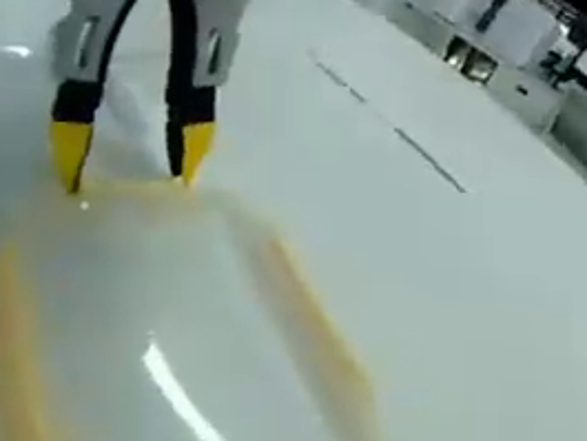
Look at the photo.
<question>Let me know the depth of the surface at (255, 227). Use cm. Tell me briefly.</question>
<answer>Along the camera's viewing axis, the surface at (255, 227) is 28.2 cm out.</answer>
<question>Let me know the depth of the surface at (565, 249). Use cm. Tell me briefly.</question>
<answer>Along the camera's viewing axis, the surface at (565, 249) is 49.8 cm out.</answer>
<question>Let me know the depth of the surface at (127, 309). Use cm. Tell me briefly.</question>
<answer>Along the camera's viewing axis, the surface at (127, 309) is 20.1 cm out.</answer>
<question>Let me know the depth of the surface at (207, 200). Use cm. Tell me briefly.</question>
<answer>Along the camera's viewing axis, the surface at (207, 200) is 28.3 cm out.</answer>
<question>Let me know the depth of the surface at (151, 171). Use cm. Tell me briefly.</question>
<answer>Along the camera's viewing axis, the surface at (151, 171) is 28.6 cm out.</answer>
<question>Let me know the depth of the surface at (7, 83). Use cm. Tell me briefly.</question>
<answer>Along the camera's viewing axis, the surface at (7, 83) is 31.3 cm out.</answer>
